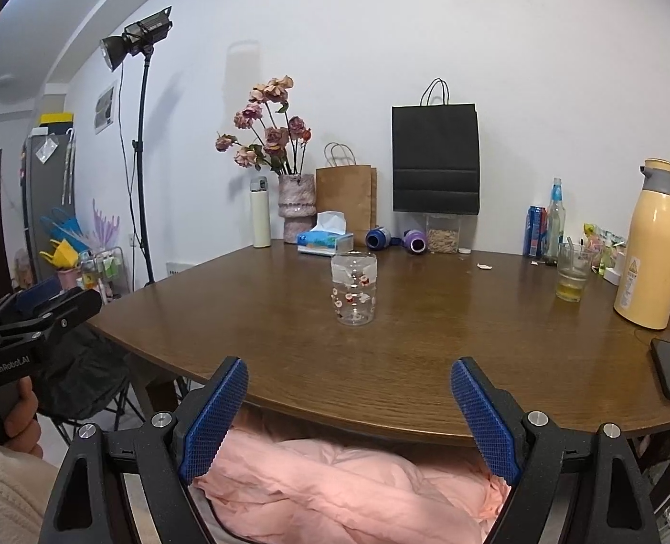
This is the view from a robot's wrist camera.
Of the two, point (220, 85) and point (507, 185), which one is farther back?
The farther one is point (220, 85).

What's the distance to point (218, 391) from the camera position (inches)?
Approximately 3.3 inches.

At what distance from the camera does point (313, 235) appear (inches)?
33.2 inches.

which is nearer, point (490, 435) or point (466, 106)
The closer one is point (490, 435).

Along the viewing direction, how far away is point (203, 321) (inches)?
Close to 17.2 inches.

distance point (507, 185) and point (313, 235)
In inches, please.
It's about 25.4 inches.

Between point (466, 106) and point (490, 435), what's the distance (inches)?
Somewhere around 33.9 inches.

